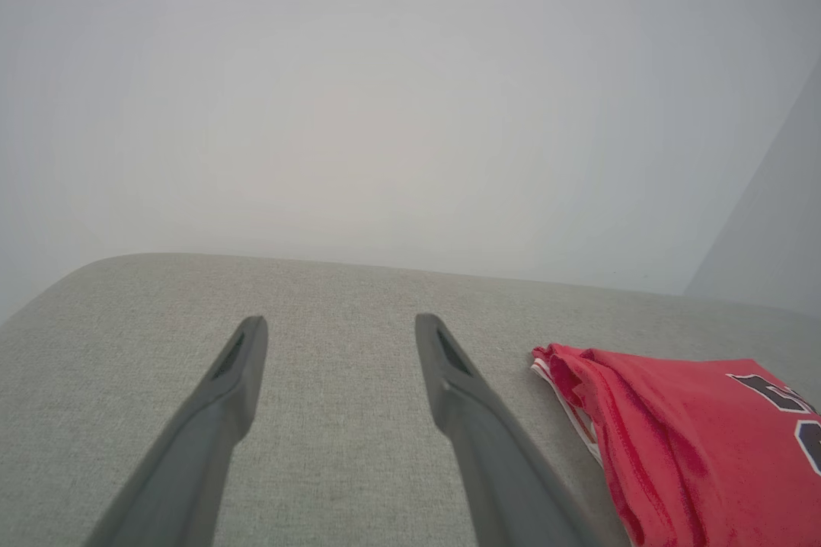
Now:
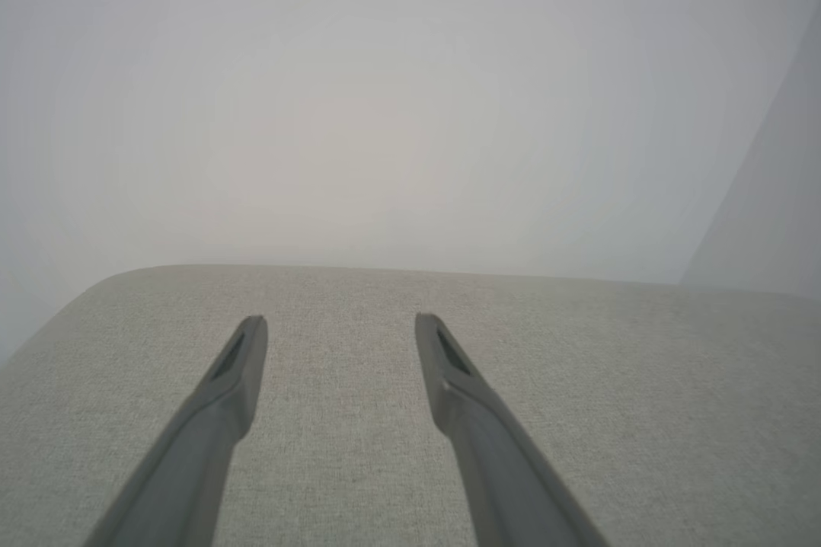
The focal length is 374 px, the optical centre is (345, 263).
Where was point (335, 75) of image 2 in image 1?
[337, 61]
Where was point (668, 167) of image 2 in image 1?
[677, 174]
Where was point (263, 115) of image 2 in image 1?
[260, 100]
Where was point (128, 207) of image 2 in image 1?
[116, 190]
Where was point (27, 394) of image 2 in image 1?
out of view
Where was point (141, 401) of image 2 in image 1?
[109, 398]
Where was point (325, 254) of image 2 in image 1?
[320, 248]
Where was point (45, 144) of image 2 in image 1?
[31, 120]
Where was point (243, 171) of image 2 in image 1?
[237, 158]
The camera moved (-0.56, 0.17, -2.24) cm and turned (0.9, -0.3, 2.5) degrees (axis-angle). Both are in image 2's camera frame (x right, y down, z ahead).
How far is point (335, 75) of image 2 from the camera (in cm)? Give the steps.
Same point in image 1: (337, 61)
Lens distortion: small
With the camera's turn undone = (337, 61) rotated by (-0.9, 0.3, -2.5) degrees = (330, 69)
Shift in y = 69 - 75 = -6 px, too small to triangulate
Depth: about 54.8 cm
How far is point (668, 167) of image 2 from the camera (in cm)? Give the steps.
Same point in image 1: (677, 174)
Lens distortion: too large to triangulate
Depth: about 62.6 cm
